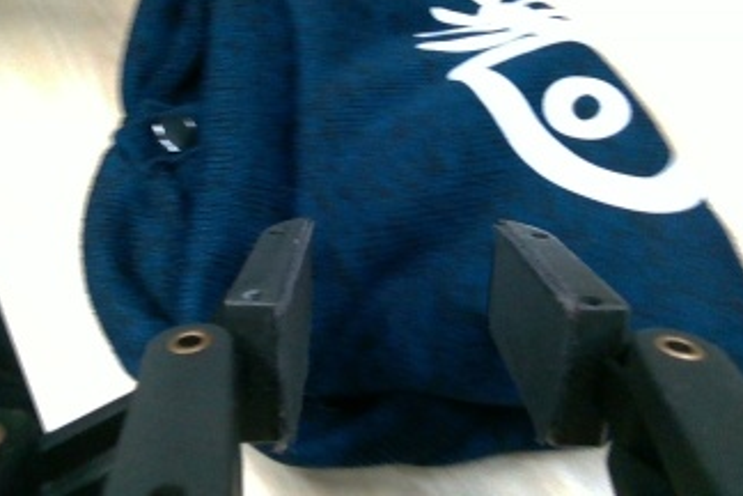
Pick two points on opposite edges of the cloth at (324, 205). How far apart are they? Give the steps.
True span ~ 16.3 cm
Endpoints: (90, 205), (707, 205)
Apparent span = 707 - 90 = 617 px
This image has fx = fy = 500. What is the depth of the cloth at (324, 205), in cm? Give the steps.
Distance = focal length * true span / apparent span = 500 * 16.3 / 617 = 13.2 cm
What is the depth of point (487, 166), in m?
0.127
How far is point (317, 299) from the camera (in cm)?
11.8
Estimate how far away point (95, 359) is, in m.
0.148
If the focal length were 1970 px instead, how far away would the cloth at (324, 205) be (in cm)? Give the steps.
Distance = focal length * true span / apparent span = 1970 * 16.3 / 617 = 52.0 cm
